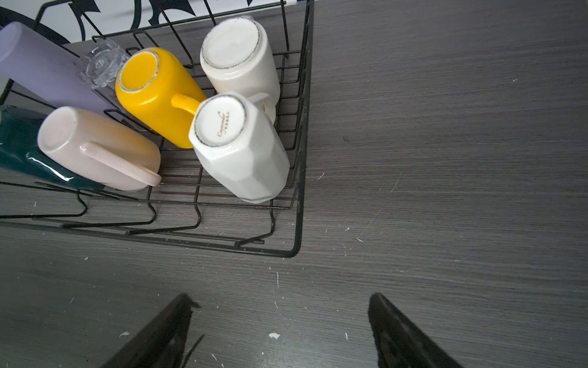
Q: The lilac tumbler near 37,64, relative to the gripper: left side or right side?
A: left
Q: Distance from the jaw tips to the cream mug near 86,142 along the approach axis? Round it.
A: about 16 cm
Q: How should I move, left or right, to get my gripper in line with the white faceted mug near 235,141?
A: left
Q: How far away along the pointing direction is the lilac tumbler from the gripper fingertips? Round it.
A: about 23 cm
Q: which way to nudge the arm for the cream mug near 86,142, left or right
A: left
Q: With respect to the gripper, is the yellow mug near 156,86 located on the left or on the right?
A: left
Q: How much approach distance remains between the fingertips and the white faceted mug near 235,141? Round it.
A: about 10 cm
Q: What is the forward (approach-axis) distance from the jaw tips to the yellow mug near 156,86? Round it.
A: about 18 cm
